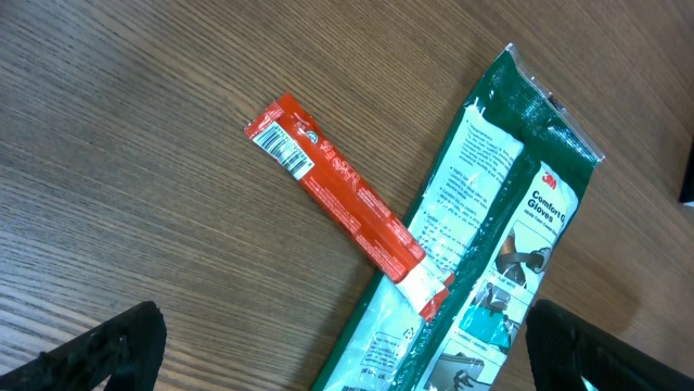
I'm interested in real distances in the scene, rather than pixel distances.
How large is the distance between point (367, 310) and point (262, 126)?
4.91 inches

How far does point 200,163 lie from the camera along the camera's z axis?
182 mm

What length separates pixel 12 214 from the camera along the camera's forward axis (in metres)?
0.157

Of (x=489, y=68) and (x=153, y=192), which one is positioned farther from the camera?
(x=489, y=68)

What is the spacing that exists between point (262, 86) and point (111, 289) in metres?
0.129

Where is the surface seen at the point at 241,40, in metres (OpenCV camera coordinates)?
(-0.056, -0.081, 0.183)

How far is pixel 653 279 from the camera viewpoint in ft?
1.116

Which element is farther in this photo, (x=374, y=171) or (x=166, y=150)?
(x=374, y=171)

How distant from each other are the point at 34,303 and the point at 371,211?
171mm

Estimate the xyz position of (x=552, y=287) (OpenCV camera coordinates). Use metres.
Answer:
(0.169, 0.075, 0.289)

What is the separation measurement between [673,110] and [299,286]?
0.374m

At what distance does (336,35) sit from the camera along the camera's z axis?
201 mm

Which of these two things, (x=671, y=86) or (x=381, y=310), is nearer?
(x=381, y=310)

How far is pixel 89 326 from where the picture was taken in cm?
17.2

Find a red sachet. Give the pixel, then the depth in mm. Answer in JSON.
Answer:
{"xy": [337, 188], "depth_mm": 199}

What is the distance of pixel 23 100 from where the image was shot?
6.05 inches

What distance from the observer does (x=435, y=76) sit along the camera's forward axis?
0.747 ft

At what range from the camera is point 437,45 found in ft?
0.742
